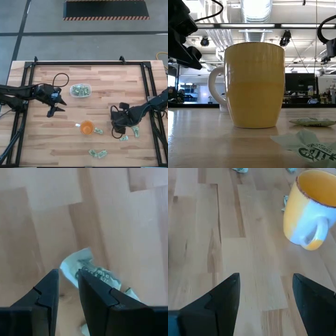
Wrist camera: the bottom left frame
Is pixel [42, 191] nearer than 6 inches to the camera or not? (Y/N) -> Y.
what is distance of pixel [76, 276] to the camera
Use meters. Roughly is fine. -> 0.13 meters.
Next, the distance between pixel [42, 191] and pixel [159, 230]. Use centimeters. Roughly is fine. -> About 11 centimeters, straight-line.
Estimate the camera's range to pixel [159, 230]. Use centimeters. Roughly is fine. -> Its depth is about 16 centimeters.
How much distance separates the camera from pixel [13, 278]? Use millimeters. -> Its depth is about 114 millimeters.
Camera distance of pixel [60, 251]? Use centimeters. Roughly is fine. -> Roughly 13 centimeters from the viewpoint.
